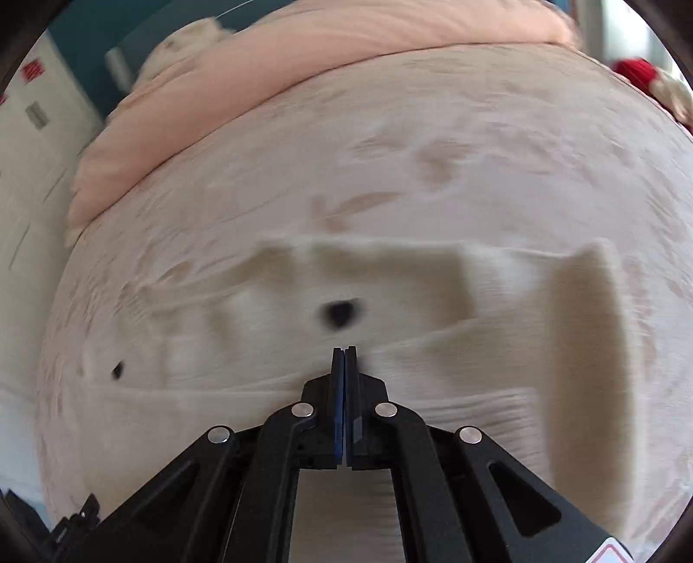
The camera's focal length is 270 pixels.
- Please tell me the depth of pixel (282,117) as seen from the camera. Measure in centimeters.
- ~31.7 centimeters
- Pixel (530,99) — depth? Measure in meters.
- ~0.213 meters
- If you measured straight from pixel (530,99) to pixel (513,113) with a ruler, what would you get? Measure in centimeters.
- ~7.4 centimeters
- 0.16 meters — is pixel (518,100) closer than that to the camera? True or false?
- false
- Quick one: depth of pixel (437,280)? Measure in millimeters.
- ~142 millimeters
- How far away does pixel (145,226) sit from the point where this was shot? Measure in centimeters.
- ~29.6 centimeters
